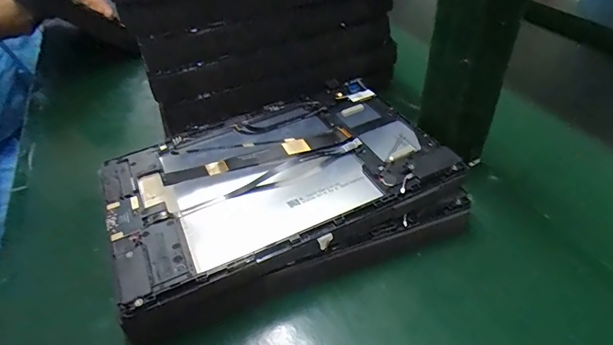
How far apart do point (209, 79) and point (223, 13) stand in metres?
0.060

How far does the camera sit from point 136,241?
0.255m

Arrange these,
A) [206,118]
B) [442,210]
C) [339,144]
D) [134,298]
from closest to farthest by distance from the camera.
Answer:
[134,298]
[442,210]
[339,144]
[206,118]

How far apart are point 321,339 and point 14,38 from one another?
58.9cm

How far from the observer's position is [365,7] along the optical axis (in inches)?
15.46

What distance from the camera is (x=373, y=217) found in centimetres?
26.4

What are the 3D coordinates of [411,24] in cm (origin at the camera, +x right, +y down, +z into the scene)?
(11.1, -15.6, 42.3)

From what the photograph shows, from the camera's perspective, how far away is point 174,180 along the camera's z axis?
0.302 meters

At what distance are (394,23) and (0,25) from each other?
49.0 cm

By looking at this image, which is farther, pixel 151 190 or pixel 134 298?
pixel 151 190

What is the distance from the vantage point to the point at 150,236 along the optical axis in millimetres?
257

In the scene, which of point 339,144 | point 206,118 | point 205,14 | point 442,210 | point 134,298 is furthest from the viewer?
point 206,118

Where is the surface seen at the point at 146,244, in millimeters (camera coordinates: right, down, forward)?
(-101, 45, 252)

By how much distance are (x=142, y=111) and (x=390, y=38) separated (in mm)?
360

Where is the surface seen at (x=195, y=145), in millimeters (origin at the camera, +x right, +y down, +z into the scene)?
(-92, -23, 333)

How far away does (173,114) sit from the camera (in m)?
0.378

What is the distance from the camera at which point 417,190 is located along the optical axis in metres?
0.273

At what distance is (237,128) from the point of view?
347 mm

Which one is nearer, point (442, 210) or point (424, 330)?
point (424, 330)

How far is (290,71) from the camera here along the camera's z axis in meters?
0.395

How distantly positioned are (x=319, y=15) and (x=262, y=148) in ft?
0.487

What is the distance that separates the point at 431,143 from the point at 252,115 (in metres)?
0.155

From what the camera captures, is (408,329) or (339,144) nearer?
(408,329)
